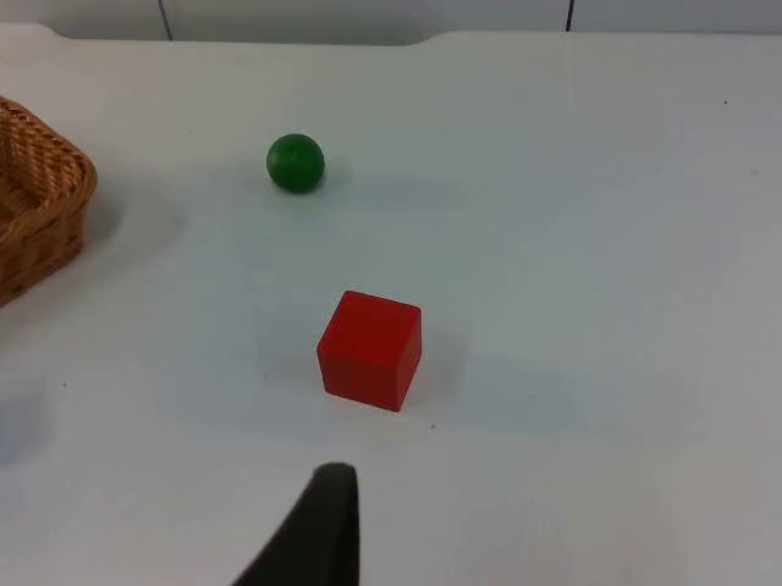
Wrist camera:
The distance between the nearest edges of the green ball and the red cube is 15.4 centimetres.
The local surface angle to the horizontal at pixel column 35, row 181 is 69 deg.
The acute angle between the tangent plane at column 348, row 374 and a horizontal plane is 87 deg.
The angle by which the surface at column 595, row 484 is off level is 0 deg.
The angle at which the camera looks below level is 48 deg.
